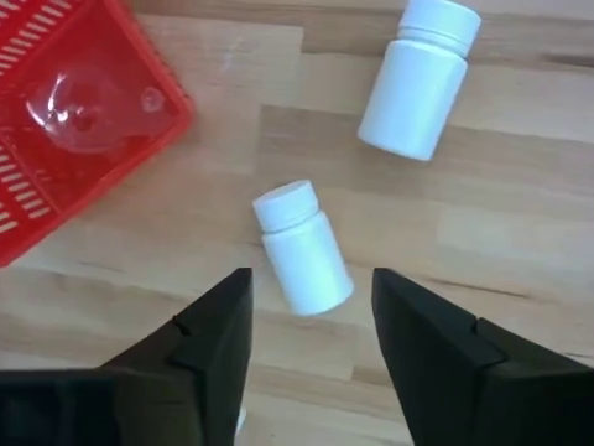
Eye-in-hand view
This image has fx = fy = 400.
Q1. Compared with the bottle at <302, 248>, is the spot at pixel <72, 257> closer to the camera? Answer yes or no.
A1. no

Q2. I need the actual distance from the spot at pixel <302, 148> to the bottle at <302, 248>, not the on-screen one. Reply in plain English.
A2. Around 6.1cm, point to point.

Q3. I'd like to know which is nearer the camera: the spot at pixel <274, 110> or the spot at pixel <433, 40>. Reply in plain English.
A3. I'd say the spot at pixel <433, 40>.

Q4. What's the camera depth reading for the spot at pixel <267, 20>? Reply in plain English.
A4. The camera is 22.2cm from the spot at pixel <267, 20>.

Q5. The spot at pixel <548, 221> — depth? Reply in plain English.
A5. Depth: 23.5cm.

Q6. Tell me the distance from the camera to the spot at pixel <433, 379>. Reply in plain English.
A6. Looks like 7.4cm.

Q7. Depth reading at the spot at pixel <302, 148>? Reply in plain English.
A7. It's roughly 24.0cm from the lens.

